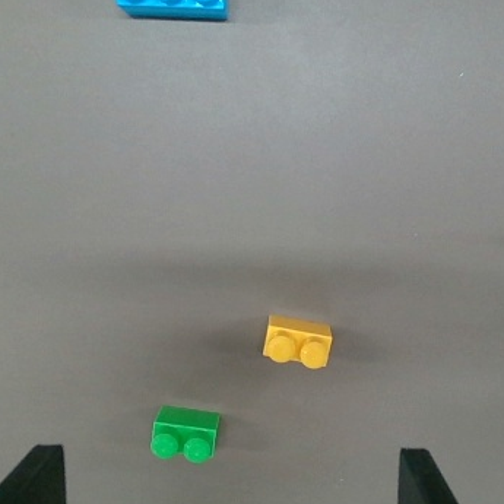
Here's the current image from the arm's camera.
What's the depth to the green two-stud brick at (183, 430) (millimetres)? around 556 millimetres
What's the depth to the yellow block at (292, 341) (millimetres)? around 536 millimetres
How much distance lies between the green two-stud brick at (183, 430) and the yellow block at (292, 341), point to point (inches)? around 6 inches
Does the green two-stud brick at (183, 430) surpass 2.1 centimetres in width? yes
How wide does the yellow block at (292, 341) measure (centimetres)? around 4 centimetres
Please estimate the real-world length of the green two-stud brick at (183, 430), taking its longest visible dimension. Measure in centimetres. around 6 centimetres
